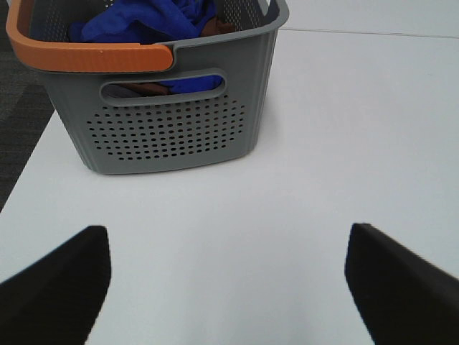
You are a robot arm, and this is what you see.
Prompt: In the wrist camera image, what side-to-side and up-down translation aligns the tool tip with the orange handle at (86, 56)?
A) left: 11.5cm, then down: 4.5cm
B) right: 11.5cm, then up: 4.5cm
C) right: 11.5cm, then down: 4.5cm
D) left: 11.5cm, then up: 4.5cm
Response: D) left: 11.5cm, then up: 4.5cm

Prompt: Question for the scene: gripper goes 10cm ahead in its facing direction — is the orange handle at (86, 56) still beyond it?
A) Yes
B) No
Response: A) Yes

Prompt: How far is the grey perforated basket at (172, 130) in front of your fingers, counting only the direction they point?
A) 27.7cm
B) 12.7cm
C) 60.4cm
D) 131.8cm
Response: A) 27.7cm

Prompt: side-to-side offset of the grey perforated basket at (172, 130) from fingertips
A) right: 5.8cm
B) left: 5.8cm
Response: B) left: 5.8cm

